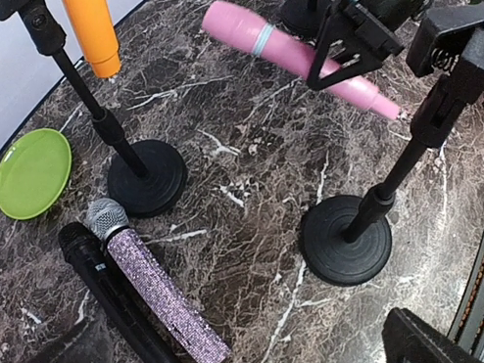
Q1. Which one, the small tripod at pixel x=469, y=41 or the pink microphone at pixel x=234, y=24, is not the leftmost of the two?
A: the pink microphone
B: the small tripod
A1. B

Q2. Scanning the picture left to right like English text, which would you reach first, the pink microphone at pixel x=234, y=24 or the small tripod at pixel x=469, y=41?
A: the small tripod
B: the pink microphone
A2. B

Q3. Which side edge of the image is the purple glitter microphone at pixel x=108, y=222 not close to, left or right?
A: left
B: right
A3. B

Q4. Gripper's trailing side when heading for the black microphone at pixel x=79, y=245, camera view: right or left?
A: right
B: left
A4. A

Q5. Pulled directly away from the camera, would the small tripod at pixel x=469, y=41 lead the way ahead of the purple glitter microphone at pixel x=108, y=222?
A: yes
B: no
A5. B

